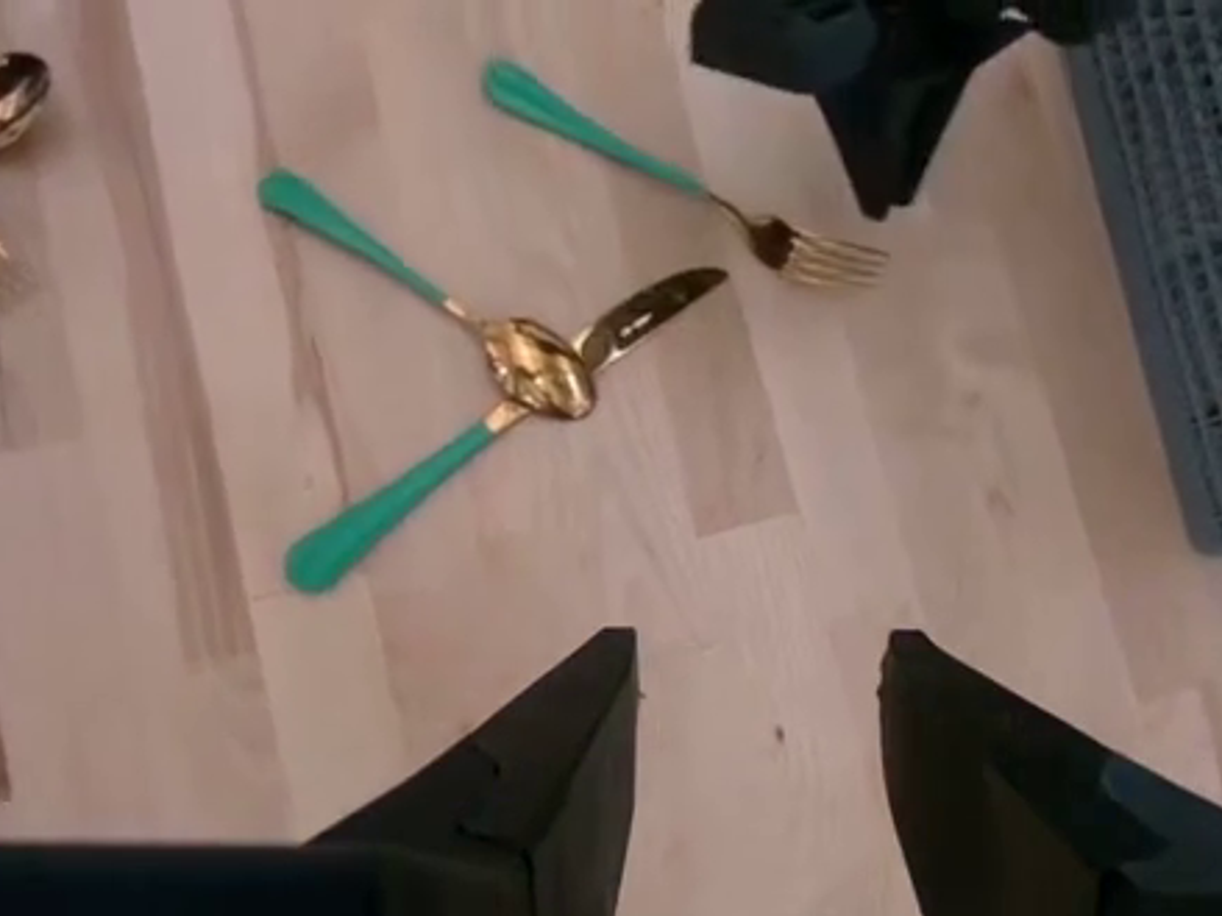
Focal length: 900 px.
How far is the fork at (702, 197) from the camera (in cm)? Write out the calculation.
Physical size ~ 20.1 cm
Endpoints: (485, 86), (869, 282)
Size in pixels = sqrt((869 - 485)**2 + (282 - 86)**2) = 431 px
Depth = focal length * physical size / size in pixels = 900 * 20.1 / 431 = 42.0 cm
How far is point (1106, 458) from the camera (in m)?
0.444
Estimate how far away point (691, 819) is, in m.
0.379
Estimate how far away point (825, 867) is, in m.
0.387
